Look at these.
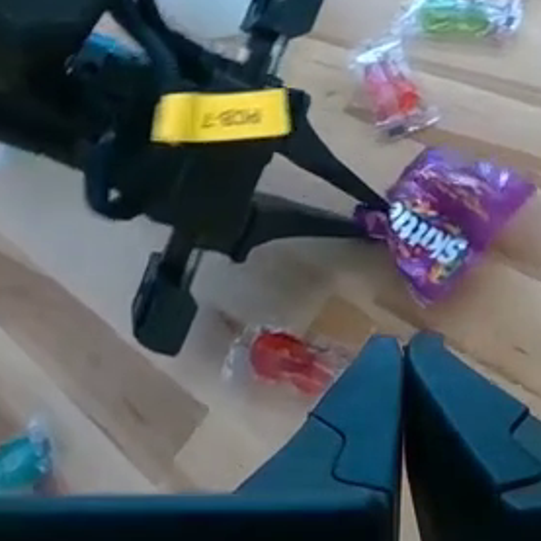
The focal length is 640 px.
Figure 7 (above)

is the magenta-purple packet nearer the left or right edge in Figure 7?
right
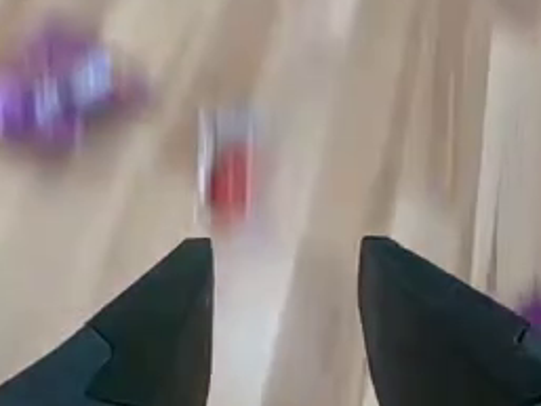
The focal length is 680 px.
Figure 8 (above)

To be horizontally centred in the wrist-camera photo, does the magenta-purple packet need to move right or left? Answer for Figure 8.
right
